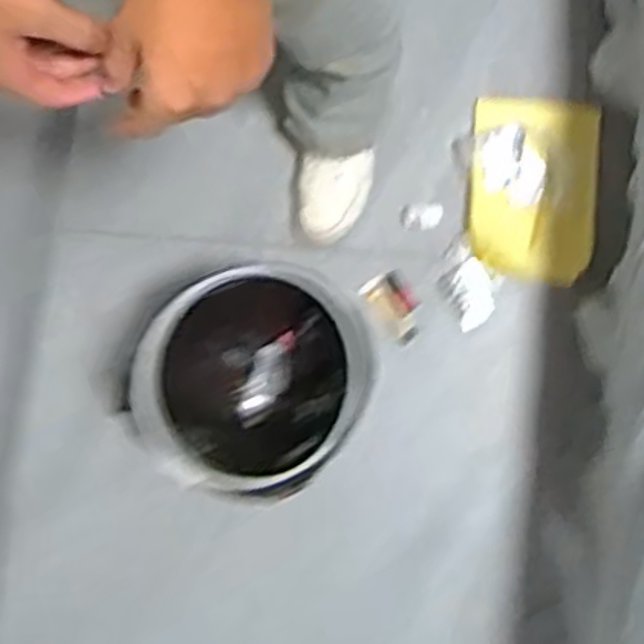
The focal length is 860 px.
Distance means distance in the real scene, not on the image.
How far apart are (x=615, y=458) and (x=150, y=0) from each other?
2.453 feet

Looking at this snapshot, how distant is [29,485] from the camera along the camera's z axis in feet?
4.82

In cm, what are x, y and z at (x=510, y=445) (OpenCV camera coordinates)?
(27.1, 17.6, 125.1)

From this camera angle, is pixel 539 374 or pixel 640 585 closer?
pixel 640 585

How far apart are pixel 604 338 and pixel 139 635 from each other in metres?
0.83

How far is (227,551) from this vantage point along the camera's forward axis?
145.6 cm

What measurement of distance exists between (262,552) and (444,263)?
51.5 centimetres

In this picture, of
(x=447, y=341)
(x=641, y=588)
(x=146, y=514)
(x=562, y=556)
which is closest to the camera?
(x=641, y=588)

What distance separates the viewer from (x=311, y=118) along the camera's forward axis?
1.15 m

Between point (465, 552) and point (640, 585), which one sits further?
point (465, 552)

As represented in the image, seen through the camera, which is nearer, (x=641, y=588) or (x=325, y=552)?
(x=641, y=588)

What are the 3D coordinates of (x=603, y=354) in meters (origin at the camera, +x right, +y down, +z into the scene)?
(0.371, 0.045, 1.118)

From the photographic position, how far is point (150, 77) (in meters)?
0.51

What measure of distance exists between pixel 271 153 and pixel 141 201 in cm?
20.1

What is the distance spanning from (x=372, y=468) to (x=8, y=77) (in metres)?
0.90

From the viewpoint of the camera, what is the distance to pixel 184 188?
53.21 inches

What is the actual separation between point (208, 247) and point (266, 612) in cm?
55.4

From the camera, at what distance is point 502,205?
1.25 metres

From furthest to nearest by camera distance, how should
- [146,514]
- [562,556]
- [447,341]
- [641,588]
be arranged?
1. [146,514]
2. [447,341]
3. [562,556]
4. [641,588]

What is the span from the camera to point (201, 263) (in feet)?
4.38

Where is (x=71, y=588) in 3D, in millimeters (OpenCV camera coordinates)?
(-354, 380, 1458)

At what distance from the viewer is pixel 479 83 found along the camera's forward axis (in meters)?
1.26

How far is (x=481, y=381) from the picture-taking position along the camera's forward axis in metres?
1.27
